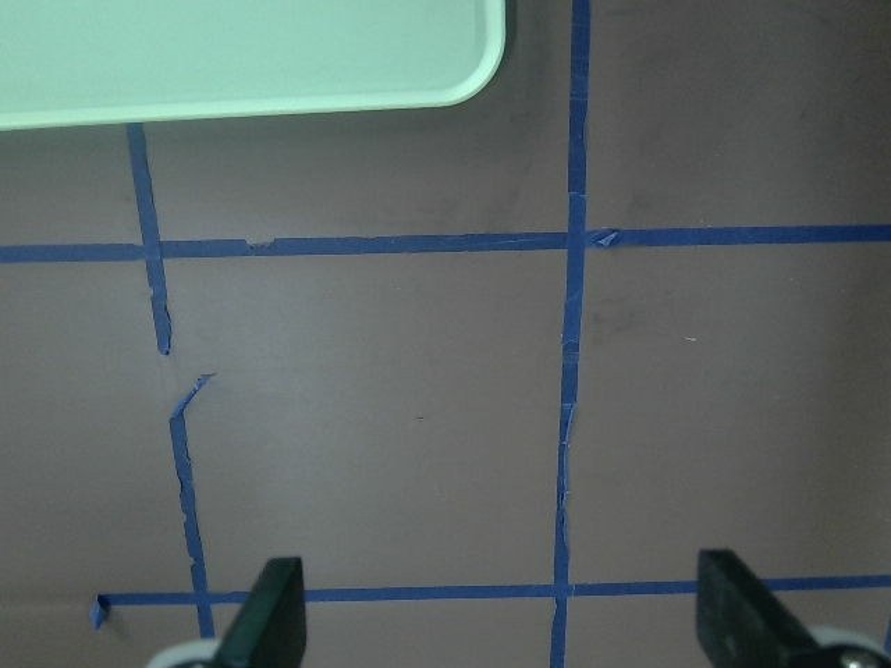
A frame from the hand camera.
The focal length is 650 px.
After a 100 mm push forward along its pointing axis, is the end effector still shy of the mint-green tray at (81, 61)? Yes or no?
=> yes
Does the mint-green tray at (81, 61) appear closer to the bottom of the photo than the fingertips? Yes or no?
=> No.
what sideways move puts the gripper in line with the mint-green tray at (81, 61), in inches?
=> Probably 8.2 in left.
